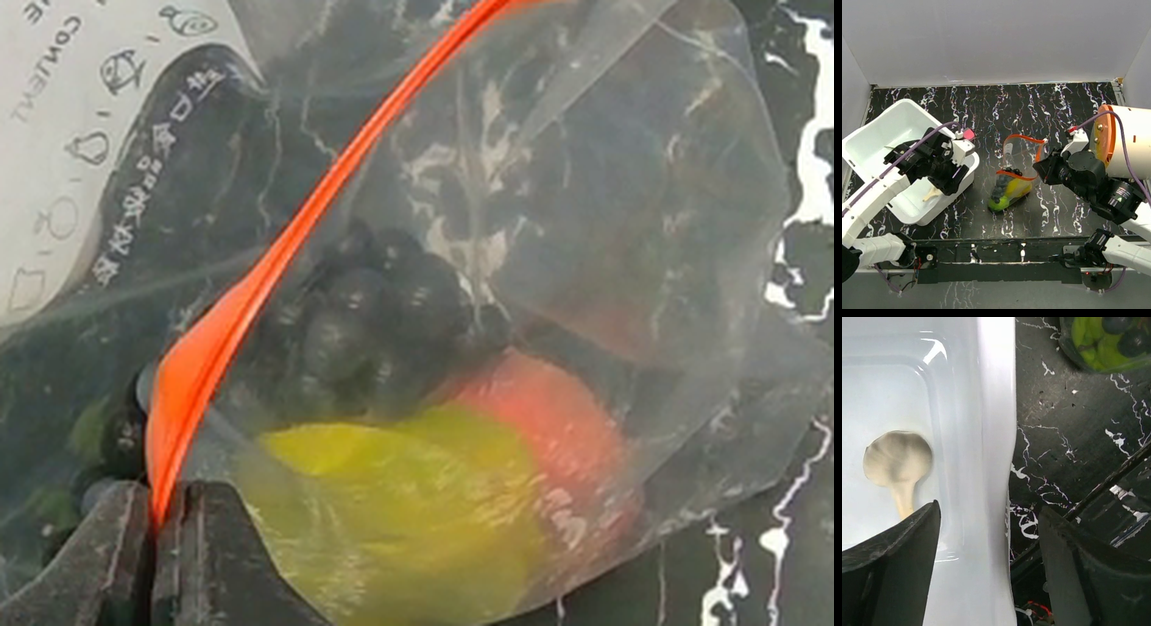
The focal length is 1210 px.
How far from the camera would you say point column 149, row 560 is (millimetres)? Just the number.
129
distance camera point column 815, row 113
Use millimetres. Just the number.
375
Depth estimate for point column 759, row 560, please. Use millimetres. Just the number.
346
